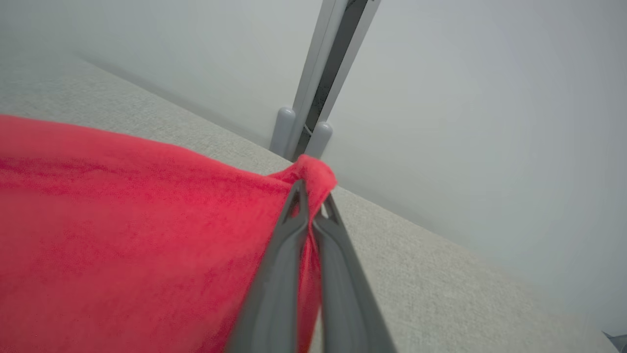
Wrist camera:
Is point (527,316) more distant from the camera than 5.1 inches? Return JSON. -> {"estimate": true}
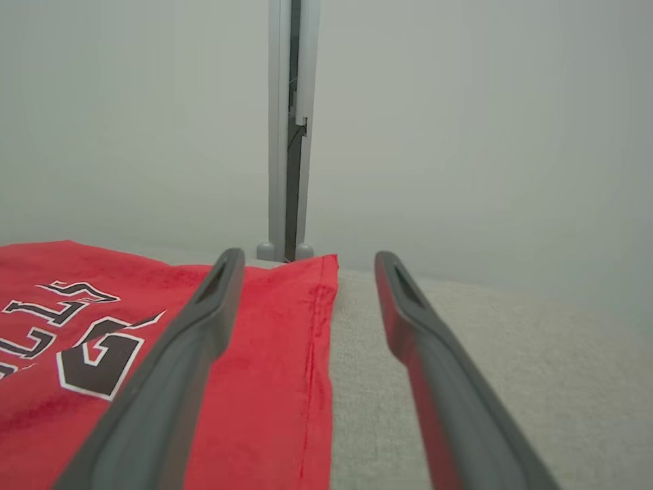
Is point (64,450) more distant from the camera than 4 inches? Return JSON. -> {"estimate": true}
